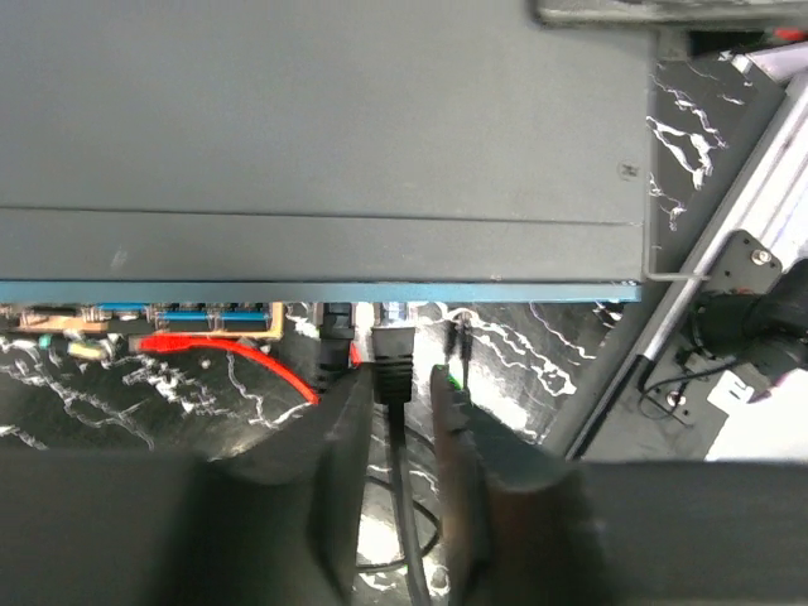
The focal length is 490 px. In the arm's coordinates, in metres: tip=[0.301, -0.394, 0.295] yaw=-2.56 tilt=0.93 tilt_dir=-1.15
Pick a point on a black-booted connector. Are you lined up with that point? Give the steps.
Black-booted connector: pixel (394, 341)
Spot straight below the gripper: (399, 371)
Gap right in the image ≈ -0.004 m
Gap up in the image ≈ 0.010 m
Image right, in the arm's axes = (cos(yaw), sin(yaw)) = (cos(-2.56), sin(-2.56)) = (-0.836, -0.549)
Image up, in the arm's axes = (-sin(yaw), cos(yaw)) = (0.549, -0.836)
Move = gap right × image right + gap up × image up = -0.004 × (-0.836, -0.549) + 0.010 × (0.549, -0.836) = (0.009, -0.006) m
Goal = tip + move = (0.301, -0.394) + (0.009, -0.006) = (0.310, -0.400) m
Length of the move = √(0.009² + (-0.006)²) = 0.011 m
Lined up (within 0.02 m)? 0.011 < 0.02, so yes
